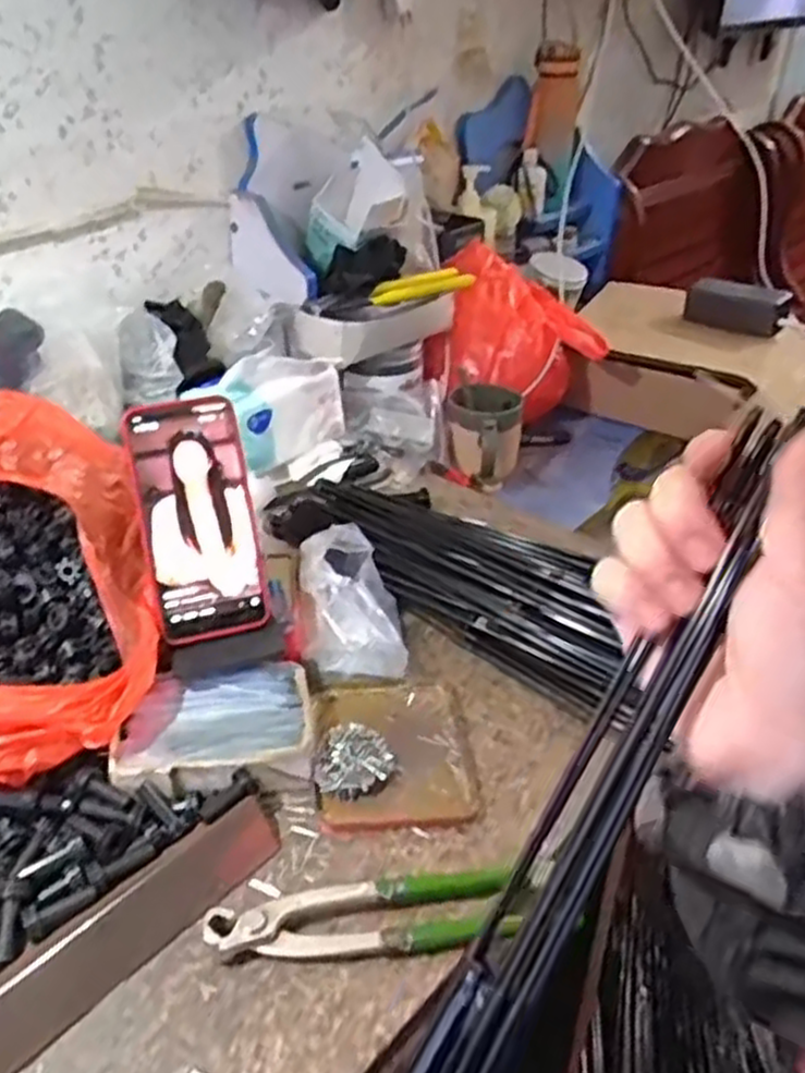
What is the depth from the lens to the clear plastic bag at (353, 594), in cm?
64.4
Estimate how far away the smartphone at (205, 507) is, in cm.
57.5
